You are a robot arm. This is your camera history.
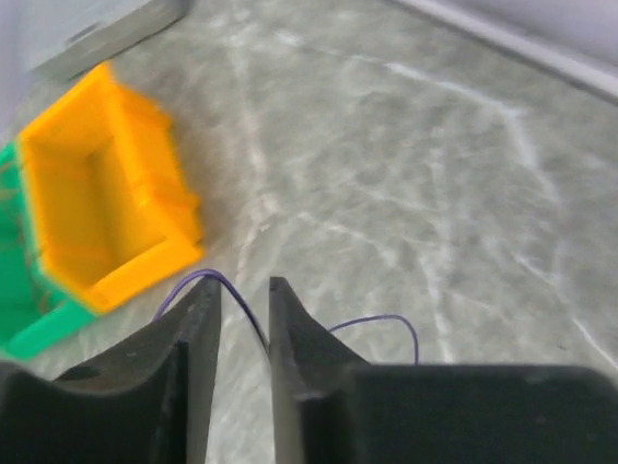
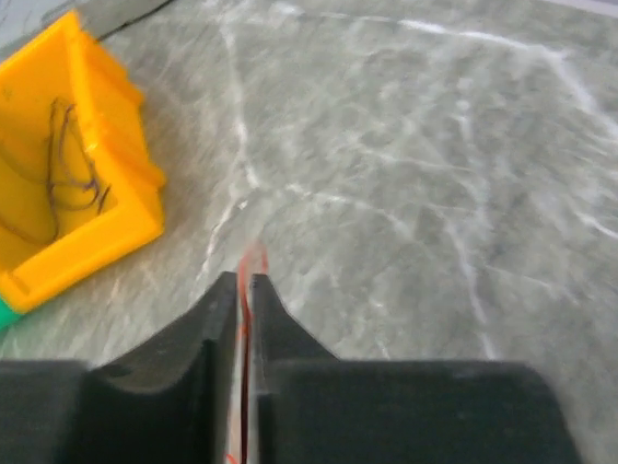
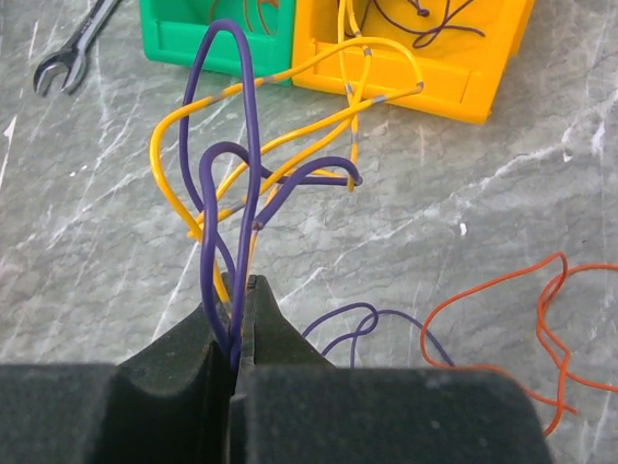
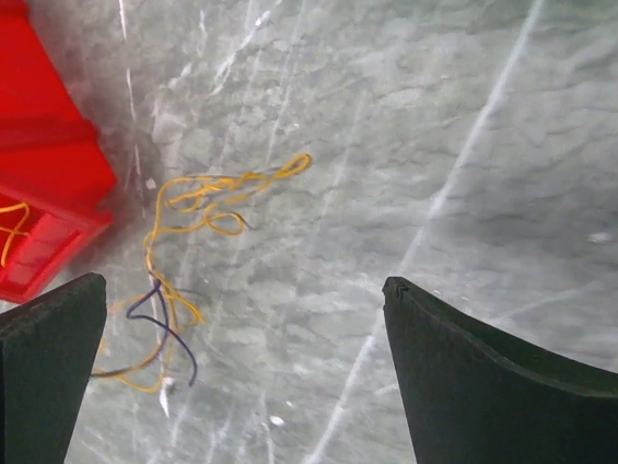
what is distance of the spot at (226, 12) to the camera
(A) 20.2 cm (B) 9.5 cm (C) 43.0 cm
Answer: A
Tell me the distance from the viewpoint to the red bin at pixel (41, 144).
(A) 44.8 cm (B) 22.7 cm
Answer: B
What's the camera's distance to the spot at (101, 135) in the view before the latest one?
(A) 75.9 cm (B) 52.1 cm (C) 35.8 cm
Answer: C
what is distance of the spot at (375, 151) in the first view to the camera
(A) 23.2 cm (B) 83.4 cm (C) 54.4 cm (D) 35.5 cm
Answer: D
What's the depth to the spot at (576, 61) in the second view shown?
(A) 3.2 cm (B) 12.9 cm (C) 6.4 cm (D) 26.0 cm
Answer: D
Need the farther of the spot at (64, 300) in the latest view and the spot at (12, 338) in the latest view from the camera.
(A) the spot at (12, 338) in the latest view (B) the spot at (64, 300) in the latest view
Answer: B
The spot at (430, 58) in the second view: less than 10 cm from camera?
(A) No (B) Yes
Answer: A
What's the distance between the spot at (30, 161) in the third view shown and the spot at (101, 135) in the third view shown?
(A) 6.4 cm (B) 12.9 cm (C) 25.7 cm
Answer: A
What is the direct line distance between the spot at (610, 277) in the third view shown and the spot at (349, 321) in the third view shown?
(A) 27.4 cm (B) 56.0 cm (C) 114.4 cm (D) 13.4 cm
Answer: D
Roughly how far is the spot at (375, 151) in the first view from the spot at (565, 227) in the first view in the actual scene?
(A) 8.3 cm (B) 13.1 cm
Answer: B
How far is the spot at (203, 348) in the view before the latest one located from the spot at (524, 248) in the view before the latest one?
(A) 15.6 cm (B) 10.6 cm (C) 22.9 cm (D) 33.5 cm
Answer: C
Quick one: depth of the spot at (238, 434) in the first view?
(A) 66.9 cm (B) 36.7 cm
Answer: B
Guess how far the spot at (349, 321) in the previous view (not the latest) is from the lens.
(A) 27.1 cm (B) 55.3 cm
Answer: A
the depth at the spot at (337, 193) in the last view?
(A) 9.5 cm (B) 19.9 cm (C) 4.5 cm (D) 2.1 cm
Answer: B
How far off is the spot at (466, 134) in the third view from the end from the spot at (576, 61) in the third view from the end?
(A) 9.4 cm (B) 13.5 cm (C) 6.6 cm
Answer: C
